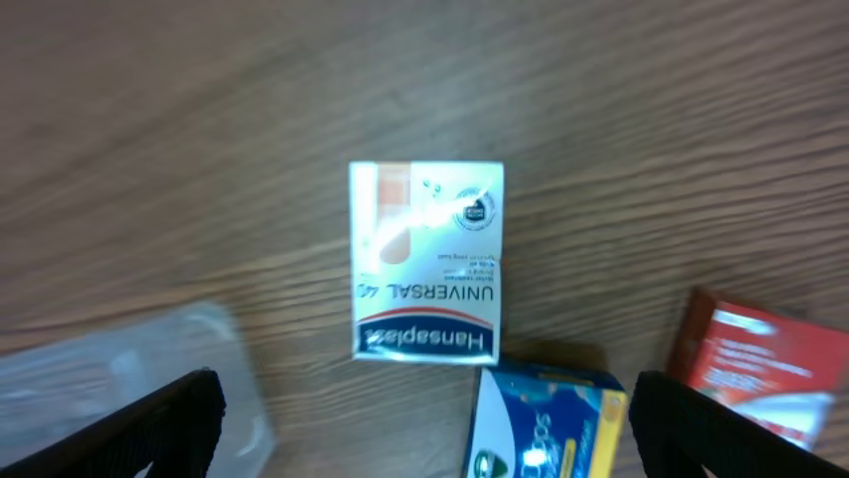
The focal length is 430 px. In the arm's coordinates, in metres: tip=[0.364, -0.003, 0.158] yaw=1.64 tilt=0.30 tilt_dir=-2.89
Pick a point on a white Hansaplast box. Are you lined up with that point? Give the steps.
White Hansaplast box: at (426, 203)
Spot straight below the gripper: (435, 269)
Error right in the image ≈ -0.006 m
Error up in the image ≈ 0.034 m
Image right, in the arm's axes = (cos(yaw), sin(yaw)) = (cos(1.64), sin(1.64)) = (-0.069, 0.998)
Image up, in the arm's axes = (-sin(yaw), cos(yaw)) = (-0.998, -0.069)
Move = error right × image right + error up × image up = -0.006 × (-0.069, 0.998) + 0.034 × (-0.998, -0.069) = (-0.034, -0.008) m
Goal = tip + move = (0.364, -0.003) + (-0.034, -0.008) = (0.330, -0.011) m
Distance to move = √((-0.034)² + (-0.008)²) = 0.035 m
Lined up (within 0.02 m)? 0.035 ≥ 0.02, so no
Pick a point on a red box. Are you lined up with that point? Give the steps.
Red box: at (759, 359)
Spot straight below the gripper: (435, 269)
Error right in the image ≈ 0.172 m
Error up in the image ≈ -0.045 m
Image right, in the arm's axes = (cos(yaw), sin(yaw)) = (cos(1.64), sin(1.64)) = (-0.069, 0.998)
Image up, in the arm's axes = (-sin(yaw), cos(yaw)) = (-0.998, -0.069)
Move = error right × image right + error up × image up = 0.172 × (-0.069, 0.998) + (-0.045) × (-0.998, -0.069) = (0.033, 0.175) m
Goal = tip + move = (0.364, -0.003) + (0.033, 0.175) = (0.397, 0.172) m
Distance to move = √(0.033² + 0.175²) = 0.178 m
Lined up (within 0.02 m)? 0.178 ≥ 0.02, so no
